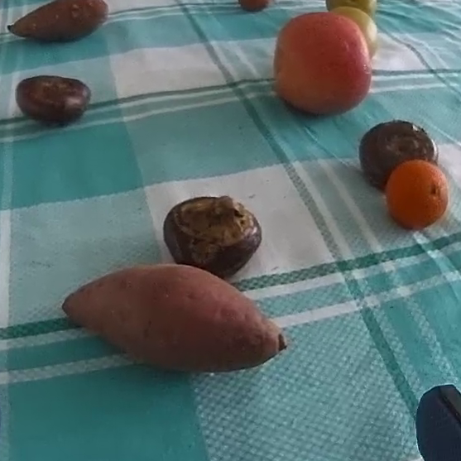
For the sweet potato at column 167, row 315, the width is 3.8 centimetres.
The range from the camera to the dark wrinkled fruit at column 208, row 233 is 21.8 centimetres.
